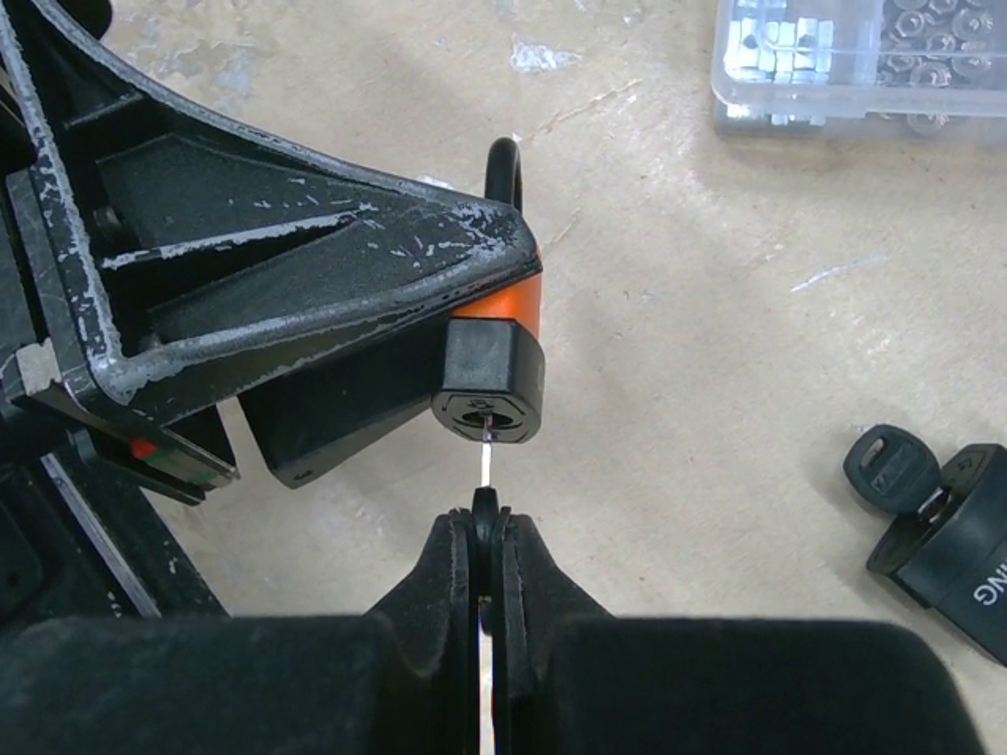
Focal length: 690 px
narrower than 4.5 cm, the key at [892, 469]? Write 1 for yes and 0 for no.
1
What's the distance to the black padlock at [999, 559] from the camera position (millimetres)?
approximately 210 mm
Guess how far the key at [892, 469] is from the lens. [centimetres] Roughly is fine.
approximately 23 cm
